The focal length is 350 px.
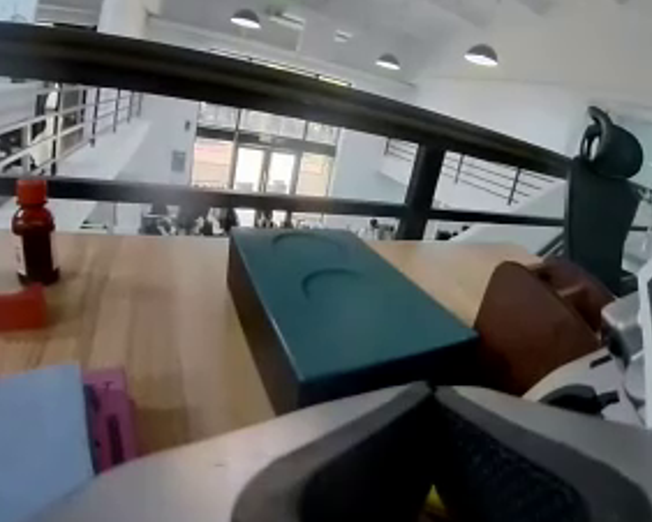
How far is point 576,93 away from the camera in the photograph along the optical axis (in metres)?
3.800

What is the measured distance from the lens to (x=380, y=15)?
5.301 m

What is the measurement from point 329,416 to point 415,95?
23.595 feet

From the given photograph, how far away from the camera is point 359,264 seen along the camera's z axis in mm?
358

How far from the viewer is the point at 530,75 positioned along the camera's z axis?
4.383m

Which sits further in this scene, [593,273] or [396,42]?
[396,42]

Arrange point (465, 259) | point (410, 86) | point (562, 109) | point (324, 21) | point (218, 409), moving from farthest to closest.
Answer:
point (410, 86)
point (324, 21)
point (562, 109)
point (465, 259)
point (218, 409)

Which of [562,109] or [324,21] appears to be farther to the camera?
[324,21]

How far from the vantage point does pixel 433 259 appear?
0.598 meters

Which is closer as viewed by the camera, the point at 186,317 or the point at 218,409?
the point at 218,409

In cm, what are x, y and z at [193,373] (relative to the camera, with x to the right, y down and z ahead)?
(-10.7, 8.9, 28.2)

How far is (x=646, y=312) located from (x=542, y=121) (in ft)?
18.871

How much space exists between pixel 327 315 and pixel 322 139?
695.9 cm

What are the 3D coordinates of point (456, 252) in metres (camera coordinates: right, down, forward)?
(0.252, -0.012, 0.648)

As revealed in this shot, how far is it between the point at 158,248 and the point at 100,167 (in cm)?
404.3

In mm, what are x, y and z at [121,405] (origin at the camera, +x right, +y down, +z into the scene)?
(-127, 89, 206)

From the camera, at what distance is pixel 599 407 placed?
12.7cm

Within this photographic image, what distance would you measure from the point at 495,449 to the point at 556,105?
576.8 centimetres

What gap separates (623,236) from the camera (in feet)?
2.670

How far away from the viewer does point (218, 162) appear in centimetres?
726.5

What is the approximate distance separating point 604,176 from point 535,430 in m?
0.980

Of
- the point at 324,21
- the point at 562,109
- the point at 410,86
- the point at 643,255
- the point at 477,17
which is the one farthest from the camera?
the point at 410,86

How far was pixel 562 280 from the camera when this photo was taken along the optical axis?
0.313 metres
